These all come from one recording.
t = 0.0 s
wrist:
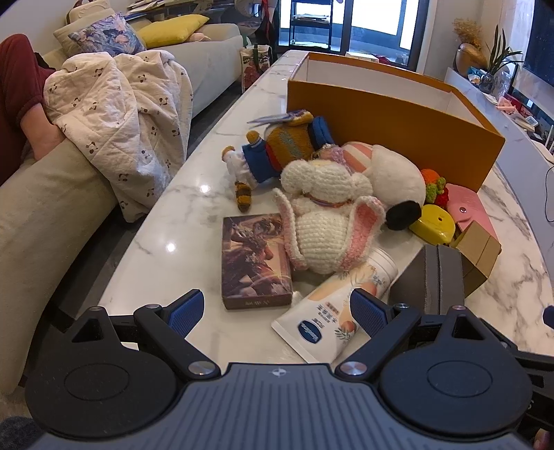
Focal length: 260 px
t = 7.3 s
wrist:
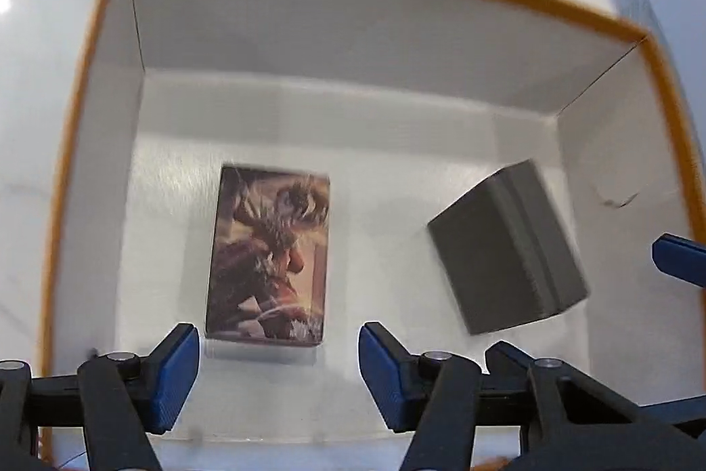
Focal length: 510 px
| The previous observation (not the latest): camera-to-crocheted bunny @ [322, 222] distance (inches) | 8.5 |
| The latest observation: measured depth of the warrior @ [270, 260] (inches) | 9.2 |
